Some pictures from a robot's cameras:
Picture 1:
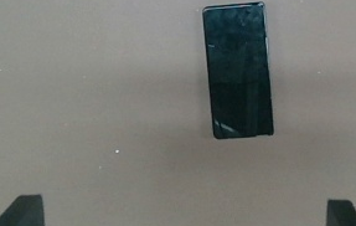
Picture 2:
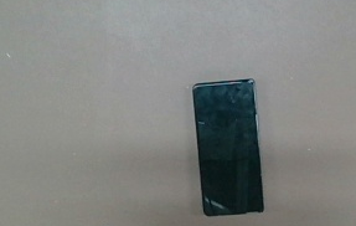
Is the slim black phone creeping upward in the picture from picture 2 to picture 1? Yes.
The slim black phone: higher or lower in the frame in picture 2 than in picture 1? Lower.
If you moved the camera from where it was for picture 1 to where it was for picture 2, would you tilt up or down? Up.
